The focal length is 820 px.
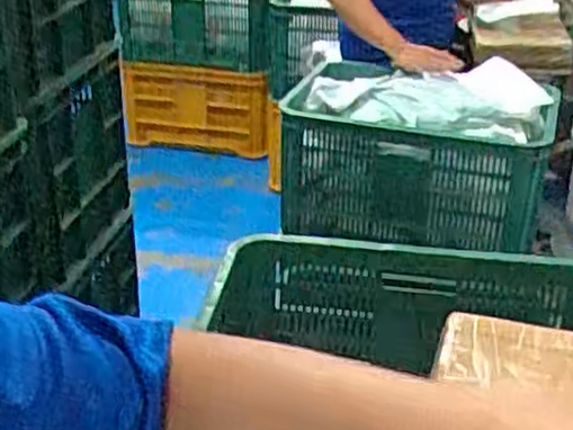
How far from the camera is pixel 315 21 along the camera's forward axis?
2098mm

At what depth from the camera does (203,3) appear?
2.244m

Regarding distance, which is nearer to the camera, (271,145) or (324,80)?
(324,80)

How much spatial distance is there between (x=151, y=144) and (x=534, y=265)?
1.648 m

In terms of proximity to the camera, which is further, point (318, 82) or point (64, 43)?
point (318, 82)

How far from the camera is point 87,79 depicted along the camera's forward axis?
1179 millimetres

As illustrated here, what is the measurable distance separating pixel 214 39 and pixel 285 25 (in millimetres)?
267

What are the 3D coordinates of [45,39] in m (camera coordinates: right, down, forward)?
(-0.313, -0.227, 1.068)

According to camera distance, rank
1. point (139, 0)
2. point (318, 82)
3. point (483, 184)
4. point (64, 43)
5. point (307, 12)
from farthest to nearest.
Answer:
point (139, 0) → point (307, 12) → point (318, 82) → point (483, 184) → point (64, 43)

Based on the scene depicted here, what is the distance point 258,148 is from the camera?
246.1 centimetres

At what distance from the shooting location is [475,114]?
4.966 feet

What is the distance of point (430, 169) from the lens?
4.818 feet

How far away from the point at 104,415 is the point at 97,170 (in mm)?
966

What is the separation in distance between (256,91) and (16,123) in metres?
1.441

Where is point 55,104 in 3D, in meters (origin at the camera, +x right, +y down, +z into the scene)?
(-0.318, -0.153, 1.135)

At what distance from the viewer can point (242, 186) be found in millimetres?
2362

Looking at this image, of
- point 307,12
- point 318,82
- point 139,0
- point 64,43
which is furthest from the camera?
point 139,0

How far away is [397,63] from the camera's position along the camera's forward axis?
167.7 centimetres

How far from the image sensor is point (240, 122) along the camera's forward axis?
242.3 centimetres

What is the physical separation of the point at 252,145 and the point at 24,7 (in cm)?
150.2

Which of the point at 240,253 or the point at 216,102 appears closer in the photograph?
the point at 240,253

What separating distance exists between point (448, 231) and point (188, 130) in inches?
45.71

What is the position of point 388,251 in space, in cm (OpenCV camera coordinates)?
(13.8, 4.9, 109.8)
